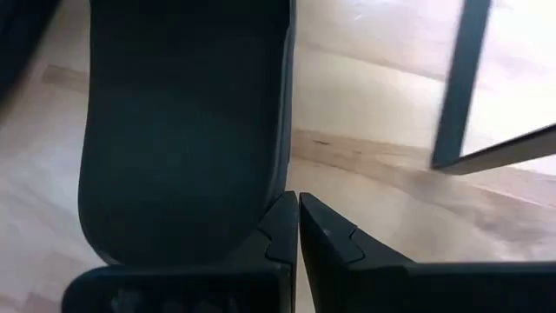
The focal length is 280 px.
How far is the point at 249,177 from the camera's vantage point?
0.129m

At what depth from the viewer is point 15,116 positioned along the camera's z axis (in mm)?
156

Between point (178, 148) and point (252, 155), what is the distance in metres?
0.036

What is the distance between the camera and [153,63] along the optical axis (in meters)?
0.142

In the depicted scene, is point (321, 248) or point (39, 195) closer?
point (321, 248)

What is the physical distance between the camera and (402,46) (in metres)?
0.138

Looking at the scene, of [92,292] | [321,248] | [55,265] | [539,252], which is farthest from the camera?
[55,265]

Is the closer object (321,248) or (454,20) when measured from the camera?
(321,248)

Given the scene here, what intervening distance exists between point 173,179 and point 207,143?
0.023 metres

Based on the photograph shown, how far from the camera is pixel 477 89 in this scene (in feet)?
0.429

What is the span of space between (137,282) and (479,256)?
0.133 metres

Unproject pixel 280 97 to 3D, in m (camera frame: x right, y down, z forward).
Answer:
(0.002, -0.027, 0.132)

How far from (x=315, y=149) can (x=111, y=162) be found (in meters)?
0.098

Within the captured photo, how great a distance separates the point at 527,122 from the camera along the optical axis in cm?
12.6

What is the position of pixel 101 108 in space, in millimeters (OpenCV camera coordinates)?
(-88, -24, 142)

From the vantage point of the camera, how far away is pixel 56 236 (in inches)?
5.48

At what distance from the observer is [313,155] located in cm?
13.3
